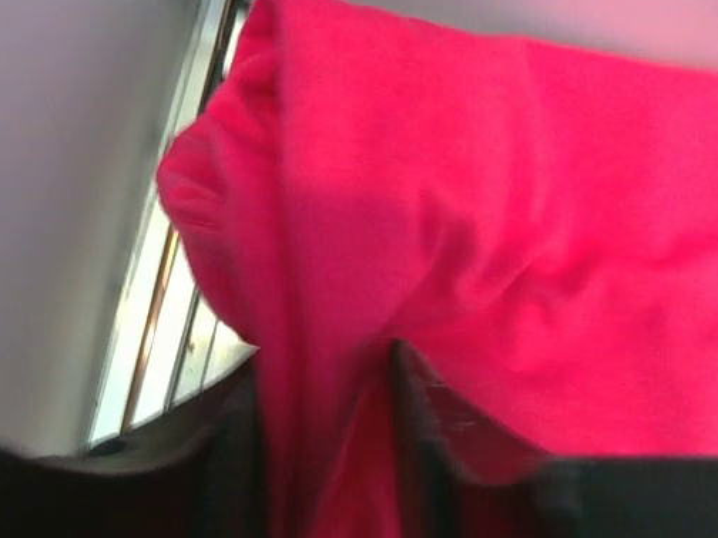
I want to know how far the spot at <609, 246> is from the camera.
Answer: 16.8 cm.
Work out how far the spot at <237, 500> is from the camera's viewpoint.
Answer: 9.3 cm.
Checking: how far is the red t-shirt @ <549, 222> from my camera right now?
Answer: 16.4 cm.
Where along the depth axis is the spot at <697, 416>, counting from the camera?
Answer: 16.0 cm.
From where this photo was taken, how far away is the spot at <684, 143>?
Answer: 17.4 cm.
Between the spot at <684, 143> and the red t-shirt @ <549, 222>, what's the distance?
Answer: 5.4 cm.
